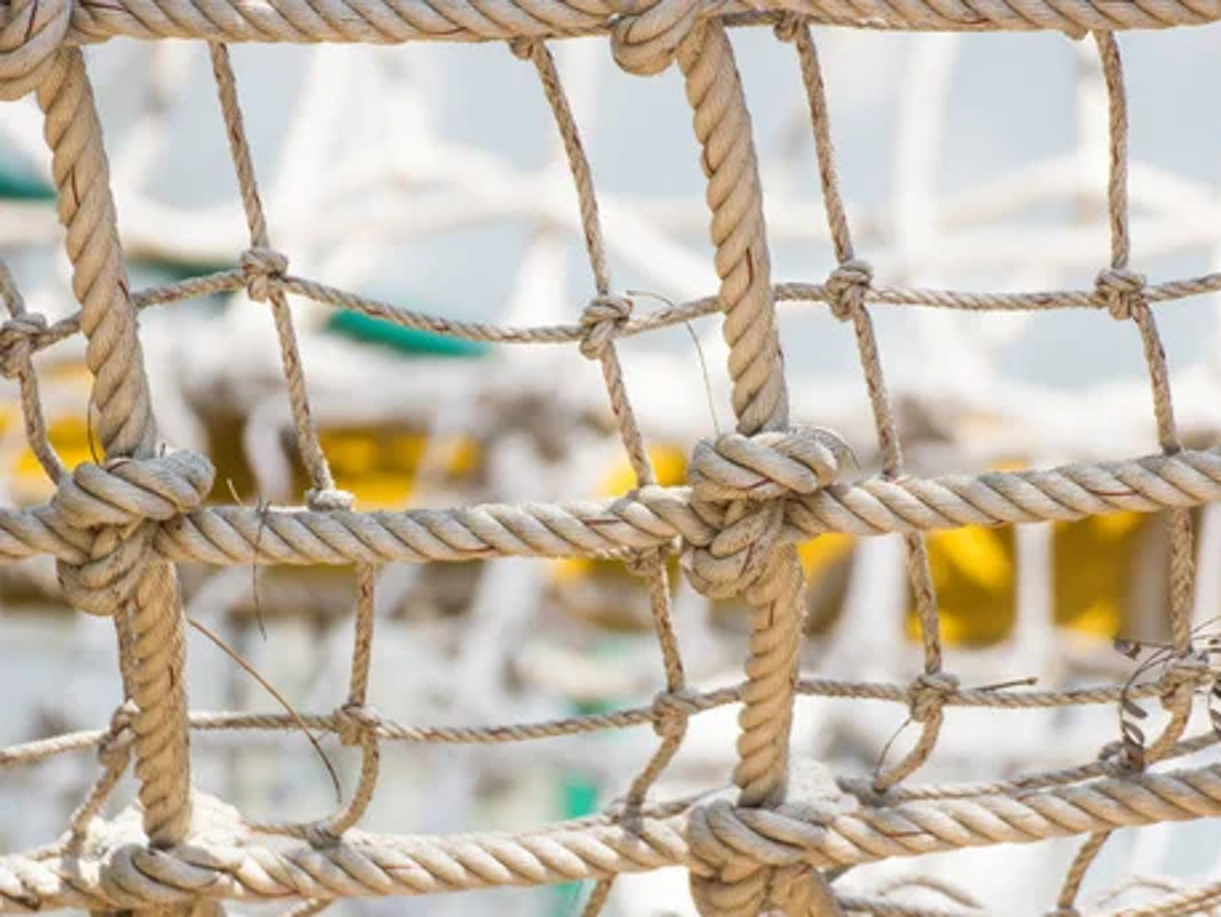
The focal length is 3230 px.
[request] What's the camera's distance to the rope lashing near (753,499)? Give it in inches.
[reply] Depth: 51.0 inches.
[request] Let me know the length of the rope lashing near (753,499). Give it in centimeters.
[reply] About 7.6 centimeters.
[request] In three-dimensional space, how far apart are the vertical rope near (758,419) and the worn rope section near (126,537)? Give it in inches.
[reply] Straight line: 10.3 inches.
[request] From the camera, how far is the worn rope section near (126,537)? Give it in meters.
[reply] About 1.315 meters.
